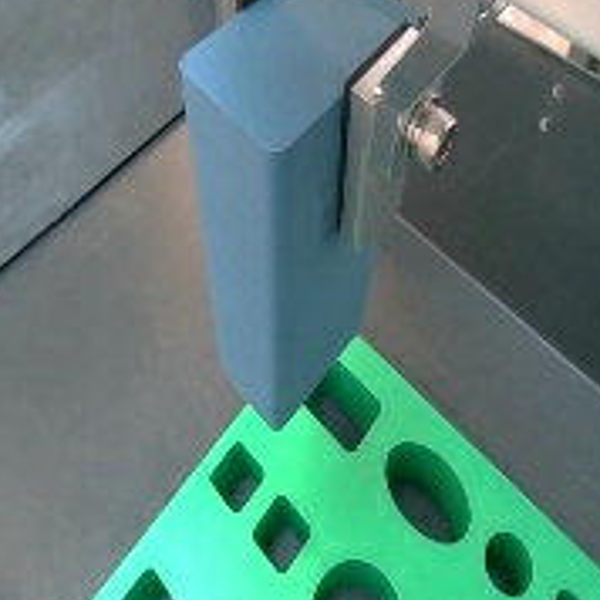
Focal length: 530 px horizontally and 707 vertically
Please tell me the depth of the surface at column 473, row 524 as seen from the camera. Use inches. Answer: Approximately 12.6 inches
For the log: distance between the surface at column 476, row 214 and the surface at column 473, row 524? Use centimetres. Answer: Approximately 19.3 centimetres
